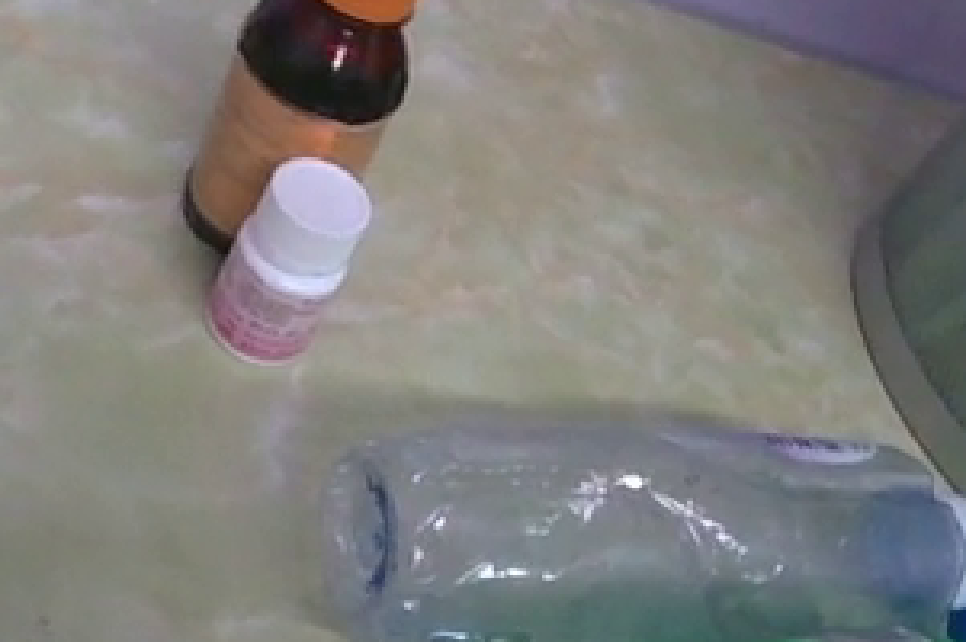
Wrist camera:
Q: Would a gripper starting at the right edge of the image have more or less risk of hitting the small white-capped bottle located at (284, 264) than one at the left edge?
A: Less
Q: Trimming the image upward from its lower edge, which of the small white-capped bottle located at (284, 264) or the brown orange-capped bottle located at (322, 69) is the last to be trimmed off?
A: The brown orange-capped bottle
